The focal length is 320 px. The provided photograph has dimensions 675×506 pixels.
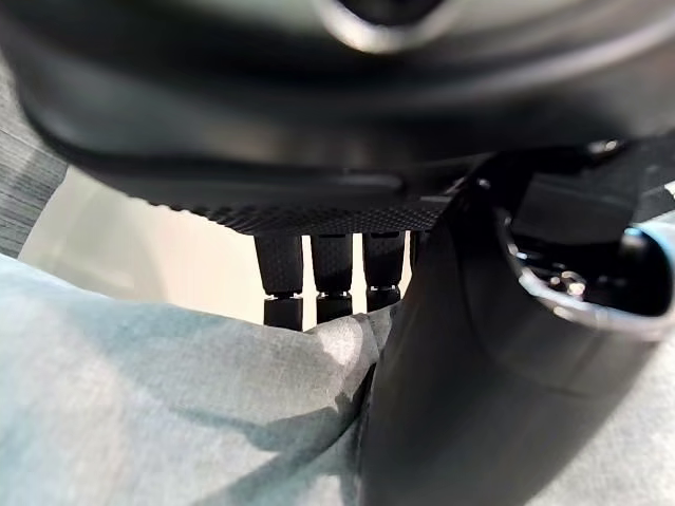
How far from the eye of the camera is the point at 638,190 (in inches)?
2.07

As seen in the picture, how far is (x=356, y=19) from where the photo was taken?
0.04m

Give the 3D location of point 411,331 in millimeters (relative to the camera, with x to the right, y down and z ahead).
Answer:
(18, 19, 77)

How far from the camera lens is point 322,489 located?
3.70 inches

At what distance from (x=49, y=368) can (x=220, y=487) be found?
2.64 inches

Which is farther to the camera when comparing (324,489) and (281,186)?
(324,489)

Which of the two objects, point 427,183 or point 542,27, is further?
point 427,183

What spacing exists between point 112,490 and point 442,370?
0.10m

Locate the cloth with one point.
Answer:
(157, 390)

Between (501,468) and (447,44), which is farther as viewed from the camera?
(501,468)

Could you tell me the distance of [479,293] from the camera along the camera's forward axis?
5.9 cm

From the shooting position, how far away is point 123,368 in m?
0.11

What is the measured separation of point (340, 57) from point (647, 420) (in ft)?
0.33

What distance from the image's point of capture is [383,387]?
8.9 cm

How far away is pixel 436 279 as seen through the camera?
6.8 cm

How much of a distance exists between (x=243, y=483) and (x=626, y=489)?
0.10m

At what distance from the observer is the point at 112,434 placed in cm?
9.7

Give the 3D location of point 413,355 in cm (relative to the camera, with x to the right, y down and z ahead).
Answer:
(1.9, 2.5, 7.6)
